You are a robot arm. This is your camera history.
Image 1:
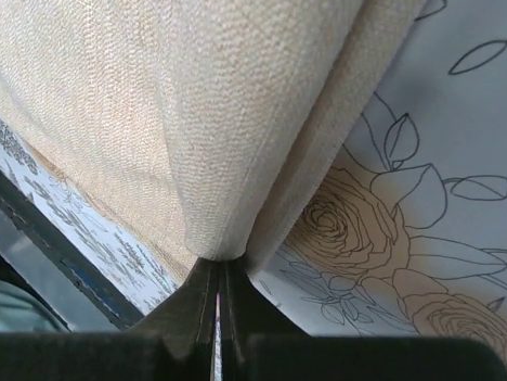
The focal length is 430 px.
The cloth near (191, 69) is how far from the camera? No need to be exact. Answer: 84 millimetres
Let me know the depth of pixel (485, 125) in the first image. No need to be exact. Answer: 71 millimetres
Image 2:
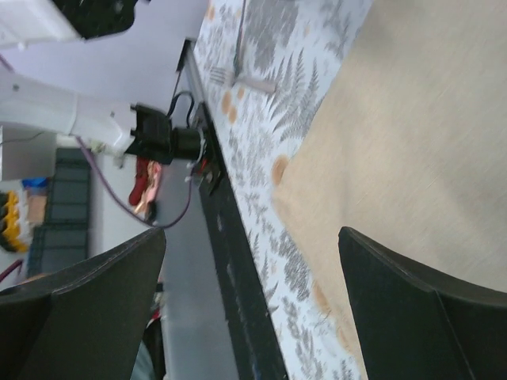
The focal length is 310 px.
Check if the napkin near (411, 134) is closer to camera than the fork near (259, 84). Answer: yes
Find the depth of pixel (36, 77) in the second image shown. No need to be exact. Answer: 709 millimetres
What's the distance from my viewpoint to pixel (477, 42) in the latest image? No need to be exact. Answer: 188 millimetres
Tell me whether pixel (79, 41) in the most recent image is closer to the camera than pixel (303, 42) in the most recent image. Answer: no
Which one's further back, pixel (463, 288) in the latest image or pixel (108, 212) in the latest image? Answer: pixel (108, 212) in the latest image
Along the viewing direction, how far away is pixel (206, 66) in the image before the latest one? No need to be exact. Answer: 81 millimetres
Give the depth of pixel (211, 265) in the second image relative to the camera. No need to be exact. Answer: 554 millimetres
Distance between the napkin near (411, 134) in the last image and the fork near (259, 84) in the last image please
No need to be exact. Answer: 249 millimetres
